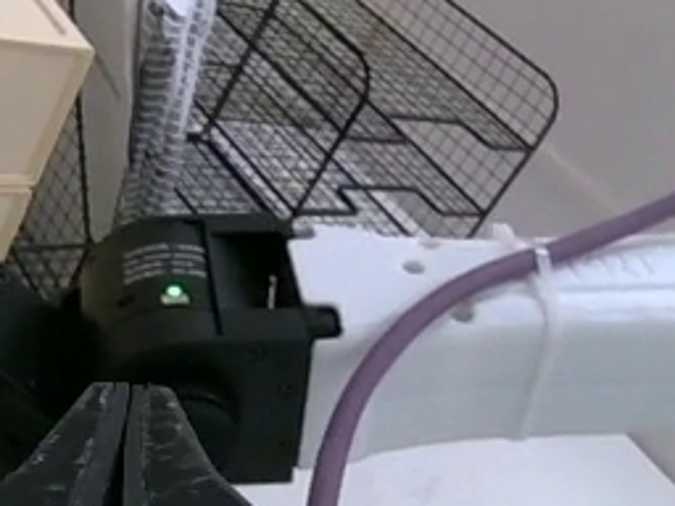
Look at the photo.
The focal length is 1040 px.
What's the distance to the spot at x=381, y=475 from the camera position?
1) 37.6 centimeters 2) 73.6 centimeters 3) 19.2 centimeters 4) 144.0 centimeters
2)
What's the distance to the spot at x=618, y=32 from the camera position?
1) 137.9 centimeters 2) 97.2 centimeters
2)
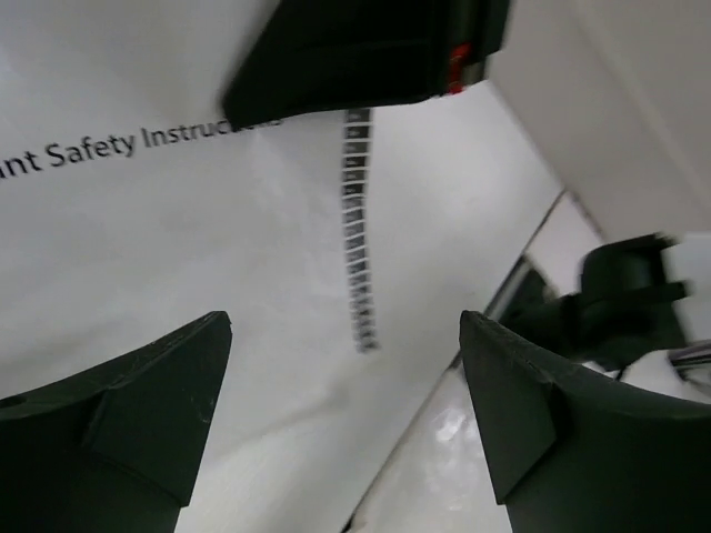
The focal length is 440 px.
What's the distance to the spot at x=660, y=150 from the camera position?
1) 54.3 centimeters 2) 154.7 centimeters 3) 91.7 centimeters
1)
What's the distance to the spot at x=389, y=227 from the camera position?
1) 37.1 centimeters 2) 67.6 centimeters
1)
